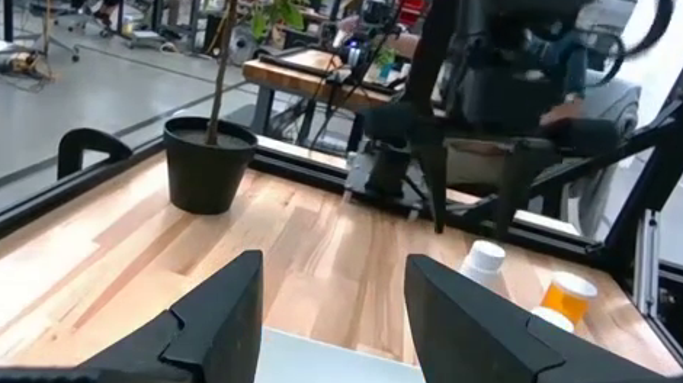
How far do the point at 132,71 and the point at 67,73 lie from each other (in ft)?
2.279

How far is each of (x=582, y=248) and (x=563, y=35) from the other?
0.510m

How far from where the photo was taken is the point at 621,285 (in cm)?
71.4

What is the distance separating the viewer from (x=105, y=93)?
13.109 feet

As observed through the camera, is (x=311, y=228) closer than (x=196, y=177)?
No

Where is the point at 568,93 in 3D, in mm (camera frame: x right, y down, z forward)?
(157, -68, 342)

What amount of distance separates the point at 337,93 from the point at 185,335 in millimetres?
1777

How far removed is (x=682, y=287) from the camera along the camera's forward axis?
2.371ft

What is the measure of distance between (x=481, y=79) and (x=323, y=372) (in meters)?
0.229

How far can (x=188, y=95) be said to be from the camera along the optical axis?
452.8cm

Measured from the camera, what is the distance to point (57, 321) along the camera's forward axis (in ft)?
1.193

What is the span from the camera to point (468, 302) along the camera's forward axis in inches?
3.17

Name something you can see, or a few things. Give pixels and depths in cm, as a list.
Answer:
- basket [324,382]: 31.3 cm

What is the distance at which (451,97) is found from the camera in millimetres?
388

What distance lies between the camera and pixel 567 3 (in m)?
0.307

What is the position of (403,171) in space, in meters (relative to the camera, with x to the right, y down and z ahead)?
(0.095, -0.031, 0.756)

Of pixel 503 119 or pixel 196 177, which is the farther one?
pixel 196 177

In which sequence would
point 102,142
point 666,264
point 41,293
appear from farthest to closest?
point 666,264
point 102,142
point 41,293
